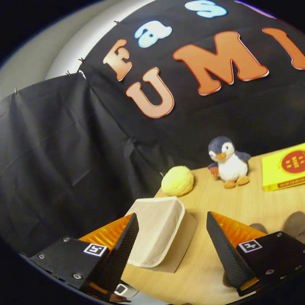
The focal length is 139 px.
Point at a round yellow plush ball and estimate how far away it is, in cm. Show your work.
Pixel: (177, 180)
Edges: (161, 180), (194, 182)
Size in pixels = √((194 − 161)² + (182 − 180)²) = 33 px
Real size ≈ 14.6 cm
Distance = focal length × real size / size in pixels = 139 × 14.6 / 33 = 61.5 cm
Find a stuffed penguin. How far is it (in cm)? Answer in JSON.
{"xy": [230, 162], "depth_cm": 46.8}
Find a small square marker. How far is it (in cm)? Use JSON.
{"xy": [249, 246], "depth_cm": 6.2}
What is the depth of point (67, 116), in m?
0.777
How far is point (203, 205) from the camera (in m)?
0.479
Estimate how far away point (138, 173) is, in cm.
110.7
